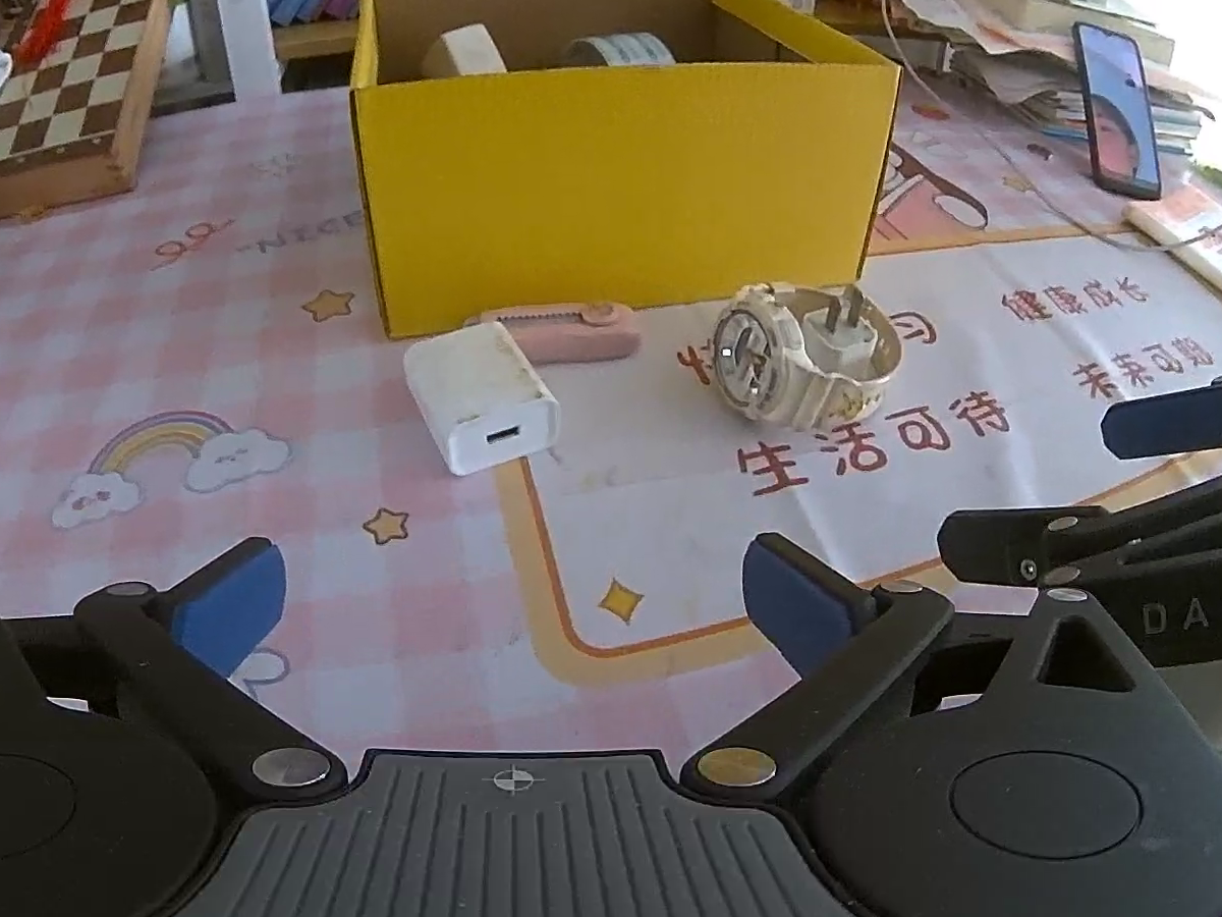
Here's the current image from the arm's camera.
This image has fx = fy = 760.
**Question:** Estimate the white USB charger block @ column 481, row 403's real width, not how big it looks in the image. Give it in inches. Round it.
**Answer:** I'd put it at 2 inches.

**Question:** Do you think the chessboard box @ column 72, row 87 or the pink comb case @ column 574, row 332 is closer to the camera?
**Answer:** Should be the pink comb case.

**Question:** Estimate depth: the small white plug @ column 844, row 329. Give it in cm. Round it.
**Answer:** The small white plug @ column 844, row 329 sits about 29 centimeters away.

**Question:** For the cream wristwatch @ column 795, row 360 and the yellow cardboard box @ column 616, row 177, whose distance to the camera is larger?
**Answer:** I think the yellow cardboard box.

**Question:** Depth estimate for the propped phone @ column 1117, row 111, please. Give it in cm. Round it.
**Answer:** Roughly 47 centimeters from the viewpoint.

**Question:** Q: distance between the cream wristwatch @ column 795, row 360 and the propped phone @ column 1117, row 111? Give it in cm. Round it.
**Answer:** Around 50 centimeters, point to point.

